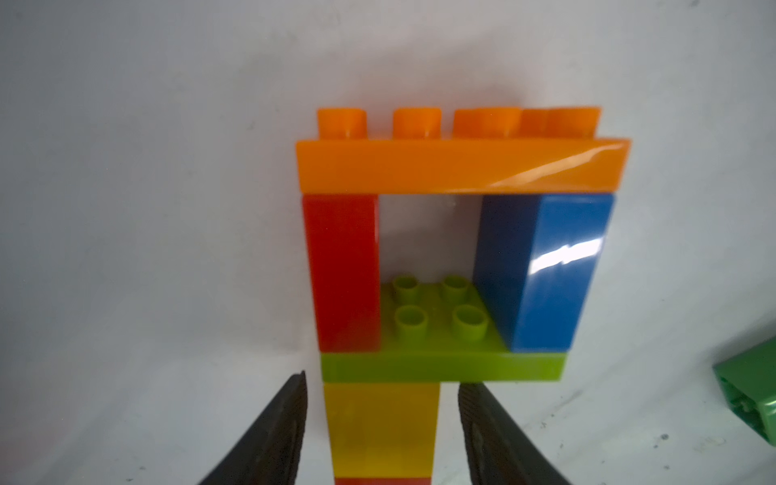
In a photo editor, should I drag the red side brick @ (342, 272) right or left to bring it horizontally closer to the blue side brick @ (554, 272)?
right
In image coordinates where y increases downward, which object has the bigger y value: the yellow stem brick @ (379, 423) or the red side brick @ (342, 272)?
the yellow stem brick
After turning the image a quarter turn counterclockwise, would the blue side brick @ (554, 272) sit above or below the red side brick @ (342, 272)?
above
